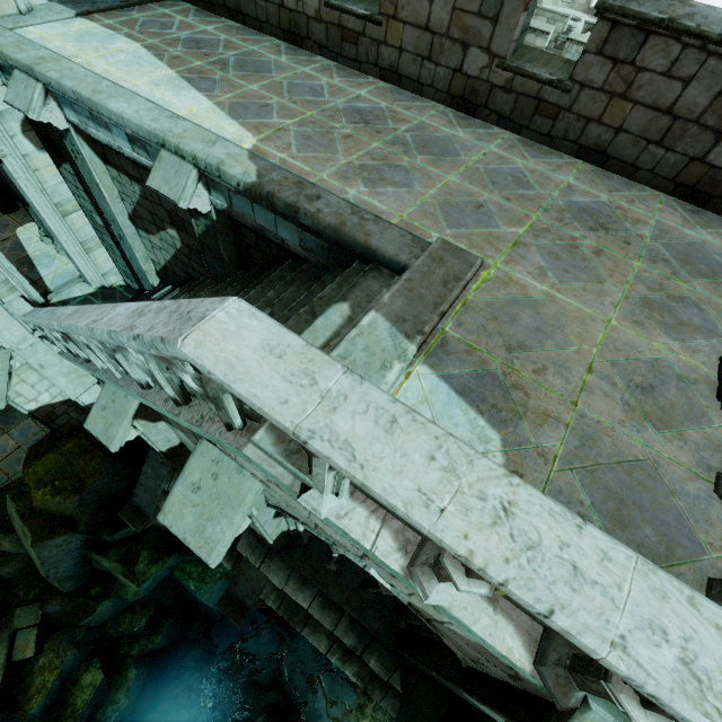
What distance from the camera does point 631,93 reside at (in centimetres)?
475

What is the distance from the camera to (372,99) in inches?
234

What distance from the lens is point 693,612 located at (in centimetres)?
119

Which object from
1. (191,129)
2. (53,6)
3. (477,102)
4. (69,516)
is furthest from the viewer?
(69,516)

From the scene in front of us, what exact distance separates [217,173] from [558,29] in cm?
2566

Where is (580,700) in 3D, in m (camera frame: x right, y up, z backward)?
(1.20, -1.85, -1.97)

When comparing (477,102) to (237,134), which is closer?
(237,134)

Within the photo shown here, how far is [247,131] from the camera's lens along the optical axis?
498 cm

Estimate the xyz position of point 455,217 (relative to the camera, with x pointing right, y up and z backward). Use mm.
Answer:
(1145, 1748, -4387)

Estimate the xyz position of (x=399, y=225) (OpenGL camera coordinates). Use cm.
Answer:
(45, 158, -419)

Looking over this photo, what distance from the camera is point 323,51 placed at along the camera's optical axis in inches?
262

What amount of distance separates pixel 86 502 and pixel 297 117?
38.5 ft

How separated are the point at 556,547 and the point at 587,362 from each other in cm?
261

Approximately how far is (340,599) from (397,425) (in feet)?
21.6

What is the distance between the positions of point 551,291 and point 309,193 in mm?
2905

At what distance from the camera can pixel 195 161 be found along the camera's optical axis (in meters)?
4.49

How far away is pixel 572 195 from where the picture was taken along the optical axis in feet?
16.2

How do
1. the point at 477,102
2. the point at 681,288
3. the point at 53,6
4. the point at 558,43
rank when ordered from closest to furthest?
the point at 681,288
the point at 477,102
the point at 53,6
the point at 558,43

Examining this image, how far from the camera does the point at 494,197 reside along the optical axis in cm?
471

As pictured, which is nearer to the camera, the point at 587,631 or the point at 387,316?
the point at 587,631

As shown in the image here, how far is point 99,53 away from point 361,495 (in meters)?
7.99

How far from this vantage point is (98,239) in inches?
358

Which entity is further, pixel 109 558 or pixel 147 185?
pixel 109 558
